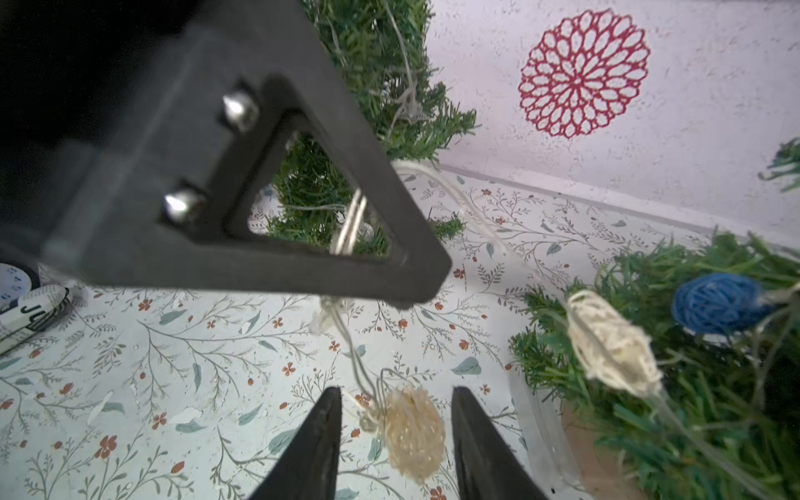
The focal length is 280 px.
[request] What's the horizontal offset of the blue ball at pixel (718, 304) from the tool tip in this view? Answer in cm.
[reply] right by 14.3cm
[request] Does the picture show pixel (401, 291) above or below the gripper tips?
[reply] above
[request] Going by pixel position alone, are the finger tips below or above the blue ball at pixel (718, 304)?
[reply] below
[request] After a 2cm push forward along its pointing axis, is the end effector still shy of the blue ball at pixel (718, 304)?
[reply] yes
